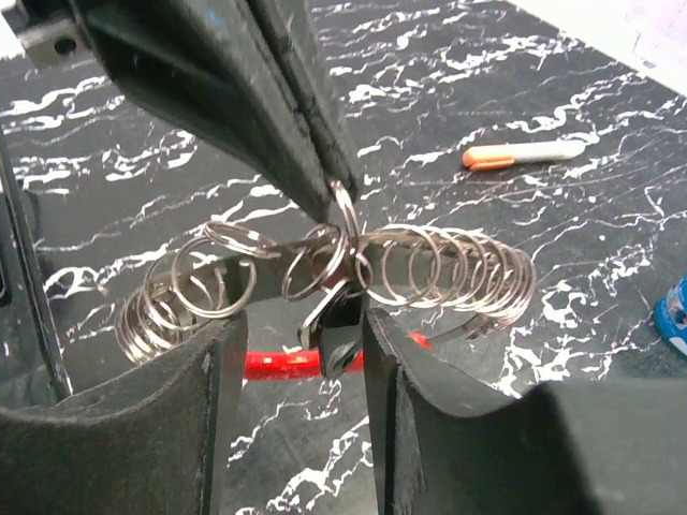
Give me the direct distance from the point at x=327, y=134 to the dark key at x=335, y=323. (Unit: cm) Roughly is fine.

6 centimetres

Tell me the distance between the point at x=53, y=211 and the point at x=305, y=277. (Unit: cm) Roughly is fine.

33 centimetres

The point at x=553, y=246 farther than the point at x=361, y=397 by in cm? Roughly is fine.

10 centimetres

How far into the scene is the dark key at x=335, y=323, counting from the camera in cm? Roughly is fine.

14 centimetres

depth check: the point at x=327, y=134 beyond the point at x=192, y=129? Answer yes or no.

No

